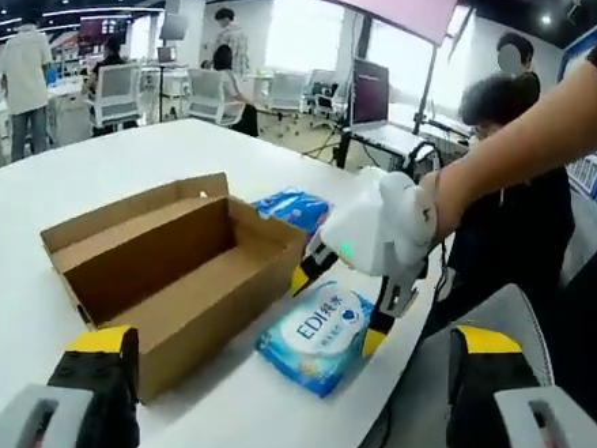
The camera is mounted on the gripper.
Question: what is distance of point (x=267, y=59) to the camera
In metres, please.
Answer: 4.895 m

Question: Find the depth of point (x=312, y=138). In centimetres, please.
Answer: 395.4 cm

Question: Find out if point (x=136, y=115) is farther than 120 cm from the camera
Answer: Yes

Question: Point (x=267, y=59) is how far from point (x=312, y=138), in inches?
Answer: 91.1 in

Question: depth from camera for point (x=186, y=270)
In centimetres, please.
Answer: 41.6 cm

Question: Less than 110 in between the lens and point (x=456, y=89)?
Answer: No

